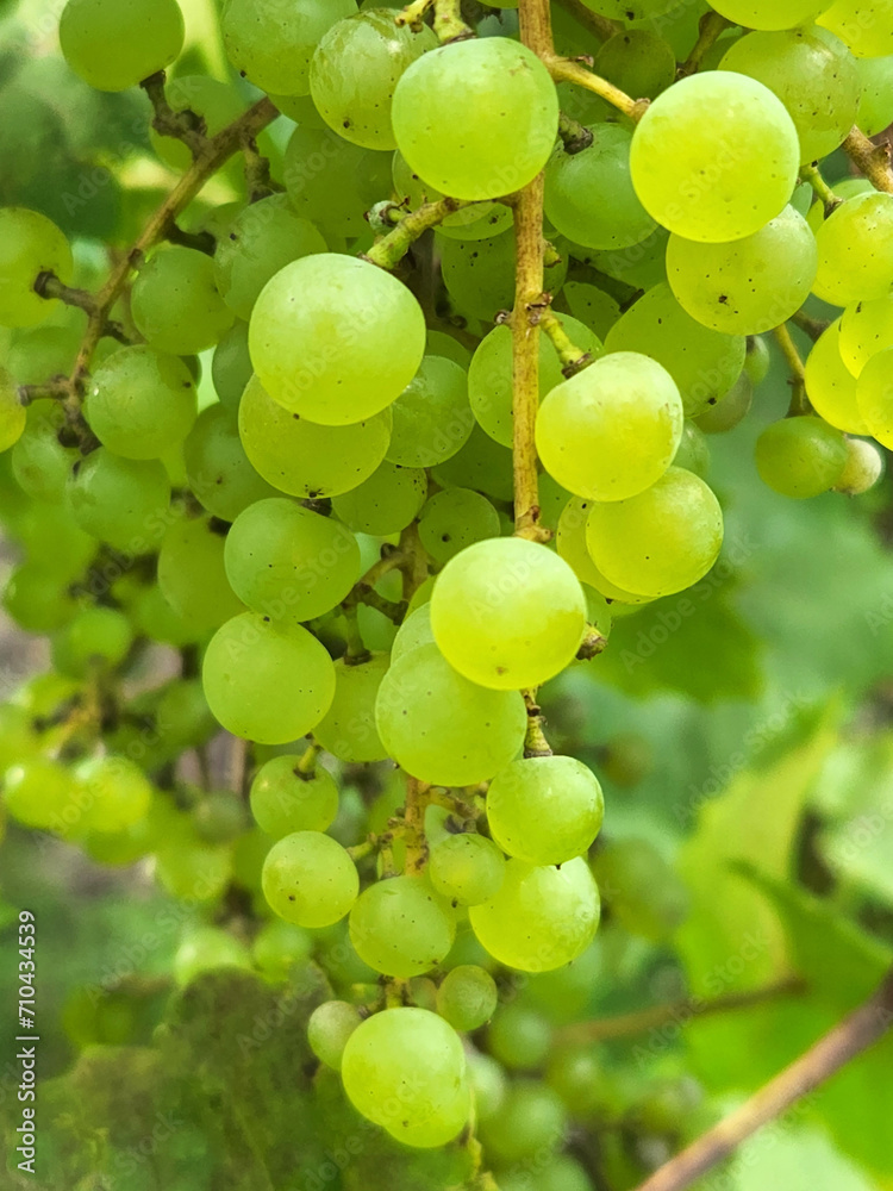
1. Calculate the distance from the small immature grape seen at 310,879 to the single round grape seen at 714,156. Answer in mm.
approximately 87 mm
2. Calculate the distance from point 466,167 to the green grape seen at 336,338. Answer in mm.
approximately 19 mm
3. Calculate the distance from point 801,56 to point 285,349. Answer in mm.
approximately 61 mm
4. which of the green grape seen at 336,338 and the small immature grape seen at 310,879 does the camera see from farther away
the small immature grape
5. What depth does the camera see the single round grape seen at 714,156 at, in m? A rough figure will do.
approximately 0.13 m
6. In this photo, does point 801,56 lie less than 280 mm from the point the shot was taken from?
yes
